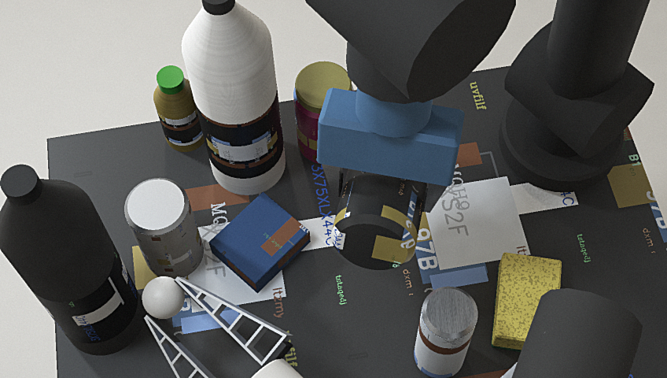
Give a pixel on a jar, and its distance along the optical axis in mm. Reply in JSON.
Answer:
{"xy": [378, 220], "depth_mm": 826}

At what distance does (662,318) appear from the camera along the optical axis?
1.043 m

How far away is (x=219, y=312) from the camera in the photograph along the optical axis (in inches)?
34.97

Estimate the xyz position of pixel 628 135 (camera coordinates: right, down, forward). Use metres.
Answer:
(0.354, -0.064, 1.152)

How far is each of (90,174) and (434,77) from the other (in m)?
0.578

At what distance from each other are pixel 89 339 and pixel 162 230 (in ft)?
0.452

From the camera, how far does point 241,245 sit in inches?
41.67

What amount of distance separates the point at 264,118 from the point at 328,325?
0.235 metres

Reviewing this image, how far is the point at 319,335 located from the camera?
103.9 centimetres

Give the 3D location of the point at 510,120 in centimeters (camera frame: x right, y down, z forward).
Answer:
(20.7, -7.9, 112.4)

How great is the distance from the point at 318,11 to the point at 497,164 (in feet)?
1.564

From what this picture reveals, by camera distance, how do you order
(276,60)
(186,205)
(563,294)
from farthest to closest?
(276,60)
(186,205)
(563,294)

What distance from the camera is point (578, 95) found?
98.8cm

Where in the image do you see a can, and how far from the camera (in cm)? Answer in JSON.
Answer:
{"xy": [164, 227], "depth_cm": 96.8}

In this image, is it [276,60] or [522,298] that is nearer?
[522,298]

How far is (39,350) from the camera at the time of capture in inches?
74.18

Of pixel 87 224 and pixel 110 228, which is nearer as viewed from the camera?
pixel 87 224

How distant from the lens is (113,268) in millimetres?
917

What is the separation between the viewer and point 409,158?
79.8cm
